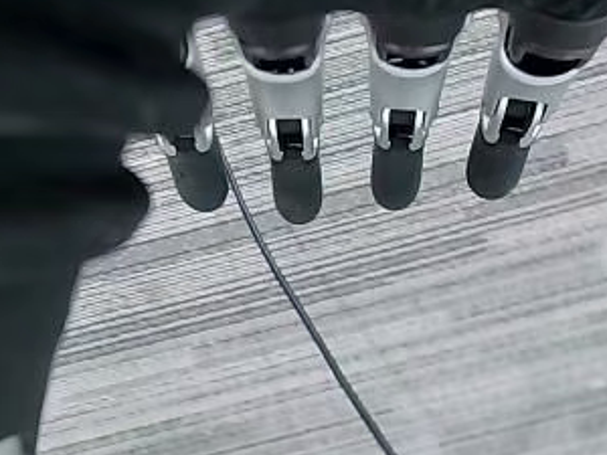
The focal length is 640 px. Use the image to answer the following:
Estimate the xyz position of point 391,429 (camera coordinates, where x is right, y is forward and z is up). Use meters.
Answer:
(0.082, 0.569, -0.187)

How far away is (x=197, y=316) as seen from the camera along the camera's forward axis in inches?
23.86

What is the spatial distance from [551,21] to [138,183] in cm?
7.6

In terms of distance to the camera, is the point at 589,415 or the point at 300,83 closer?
the point at 300,83

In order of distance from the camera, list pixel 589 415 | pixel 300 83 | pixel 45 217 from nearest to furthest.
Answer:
pixel 45 217 < pixel 300 83 < pixel 589 415

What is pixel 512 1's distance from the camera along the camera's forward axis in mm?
96

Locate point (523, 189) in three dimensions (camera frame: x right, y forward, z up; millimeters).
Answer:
(204, 616, 33)

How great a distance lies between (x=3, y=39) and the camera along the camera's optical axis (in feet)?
0.16

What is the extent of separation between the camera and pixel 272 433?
1.884 feet

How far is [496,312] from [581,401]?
111 mm

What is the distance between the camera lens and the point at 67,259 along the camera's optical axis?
60 mm

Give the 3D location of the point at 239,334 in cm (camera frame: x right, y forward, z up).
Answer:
(-6.2, 59.9, -10.2)

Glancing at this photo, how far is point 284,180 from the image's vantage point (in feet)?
0.59

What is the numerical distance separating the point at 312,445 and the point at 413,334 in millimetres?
142

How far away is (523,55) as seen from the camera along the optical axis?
0.435ft

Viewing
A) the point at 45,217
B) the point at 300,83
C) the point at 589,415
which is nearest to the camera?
the point at 45,217

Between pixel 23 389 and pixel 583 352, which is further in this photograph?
pixel 583 352

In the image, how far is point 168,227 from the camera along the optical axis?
630mm

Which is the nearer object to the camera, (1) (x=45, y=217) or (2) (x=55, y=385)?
(1) (x=45, y=217)

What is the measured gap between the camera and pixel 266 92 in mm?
144

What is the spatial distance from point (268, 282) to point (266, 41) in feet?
1.67

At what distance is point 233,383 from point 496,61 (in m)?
0.49

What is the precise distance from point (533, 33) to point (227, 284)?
1.686ft
